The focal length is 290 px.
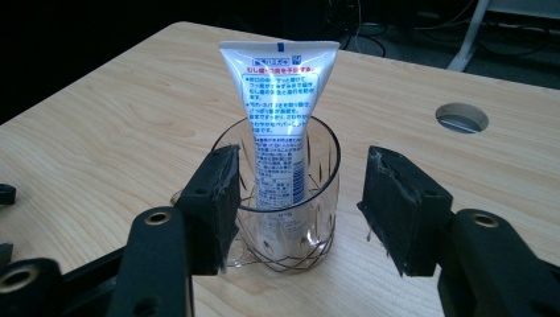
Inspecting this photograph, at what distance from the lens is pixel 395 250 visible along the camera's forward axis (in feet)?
0.270

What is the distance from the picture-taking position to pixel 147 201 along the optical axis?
0.285 m

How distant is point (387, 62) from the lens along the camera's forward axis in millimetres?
388

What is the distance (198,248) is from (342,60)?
384 mm

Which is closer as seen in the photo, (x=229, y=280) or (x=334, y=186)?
(x=334, y=186)

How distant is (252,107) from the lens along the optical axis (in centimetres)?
15.3

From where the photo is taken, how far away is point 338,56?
0.414 m

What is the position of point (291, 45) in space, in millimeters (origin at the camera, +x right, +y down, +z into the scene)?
(6, -57, 144)

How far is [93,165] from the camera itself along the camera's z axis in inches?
13.09

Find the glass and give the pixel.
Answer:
(284, 211)

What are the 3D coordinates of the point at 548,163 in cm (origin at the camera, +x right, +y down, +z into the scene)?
(23.8, 0.4, 25.2)

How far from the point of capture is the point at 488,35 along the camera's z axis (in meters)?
1.557

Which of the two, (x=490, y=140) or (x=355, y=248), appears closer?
(x=355, y=248)

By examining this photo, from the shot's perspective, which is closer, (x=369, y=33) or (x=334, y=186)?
(x=334, y=186)

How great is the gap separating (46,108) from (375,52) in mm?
1544

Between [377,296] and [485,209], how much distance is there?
117 mm

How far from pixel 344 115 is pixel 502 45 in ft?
5.483

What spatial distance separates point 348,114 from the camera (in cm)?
32.9
